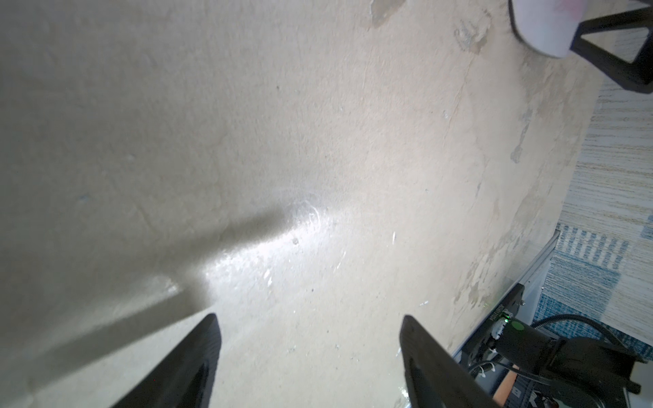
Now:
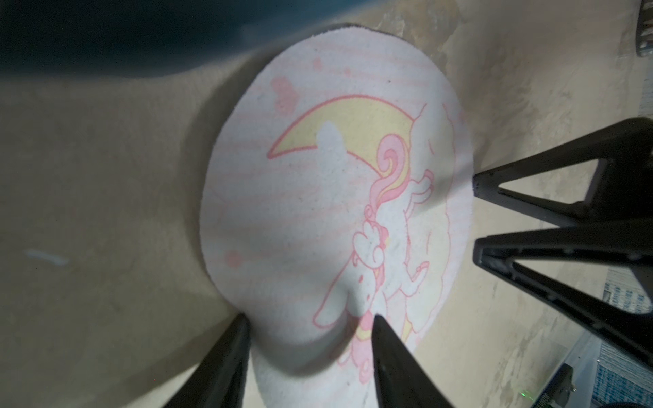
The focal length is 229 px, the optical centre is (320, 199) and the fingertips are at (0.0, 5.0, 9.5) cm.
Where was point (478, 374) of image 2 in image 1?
[456, 267]
